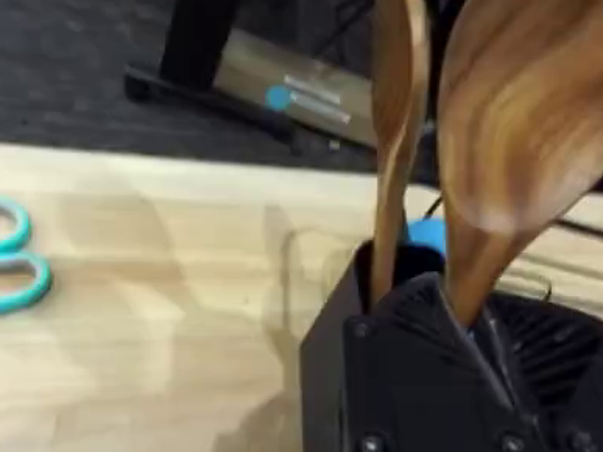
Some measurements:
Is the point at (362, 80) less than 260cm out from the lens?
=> Yes
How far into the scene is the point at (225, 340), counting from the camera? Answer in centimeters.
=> Roughly 36.5cm
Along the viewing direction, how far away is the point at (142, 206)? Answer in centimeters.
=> Roughly 40.5cm
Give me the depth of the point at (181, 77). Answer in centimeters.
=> Roughly 167.3cm
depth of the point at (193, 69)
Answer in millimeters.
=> Roughly 1651mm
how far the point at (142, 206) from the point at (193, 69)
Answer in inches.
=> Roughly 52.4in
